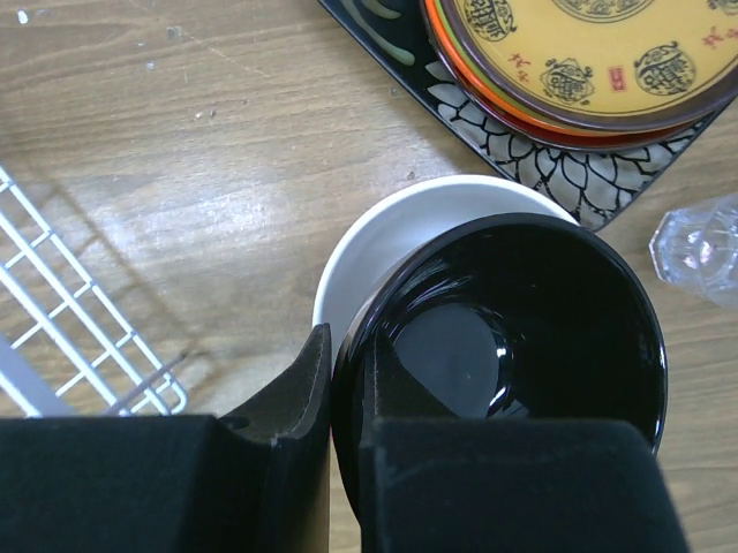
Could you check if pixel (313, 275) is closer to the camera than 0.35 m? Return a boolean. True
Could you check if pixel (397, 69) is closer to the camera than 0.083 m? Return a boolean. False
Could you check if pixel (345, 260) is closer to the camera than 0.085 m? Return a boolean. False
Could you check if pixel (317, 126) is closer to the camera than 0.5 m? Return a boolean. True
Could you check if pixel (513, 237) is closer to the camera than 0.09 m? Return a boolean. False
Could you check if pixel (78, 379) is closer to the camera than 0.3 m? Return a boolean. True
